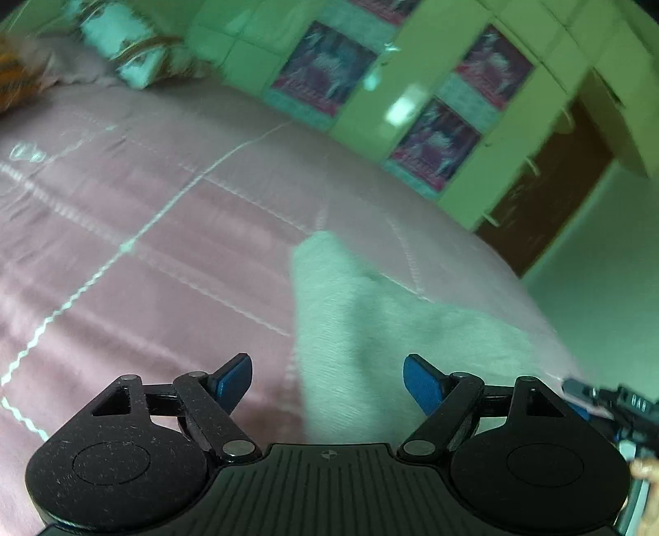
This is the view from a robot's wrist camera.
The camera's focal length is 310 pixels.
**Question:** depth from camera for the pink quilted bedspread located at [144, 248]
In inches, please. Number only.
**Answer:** 8.4

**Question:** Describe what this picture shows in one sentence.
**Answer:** A black gripper with blue-lined fingers is in front of a light green cloth on a pink-covered bed, with pillows, green cupboards and a brown door in the background.

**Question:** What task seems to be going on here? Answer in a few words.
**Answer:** Handling a cloth on a bed, possibly folding it

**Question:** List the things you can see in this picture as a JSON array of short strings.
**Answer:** ["bed with a pink bedspread", "light green cloth", "pillows", "green cupboards with patterned panels", "brown door", "green wall", "black gripper", "part of a second device", "fingers at the right edge"]

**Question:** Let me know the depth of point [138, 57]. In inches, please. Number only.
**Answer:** 16.2

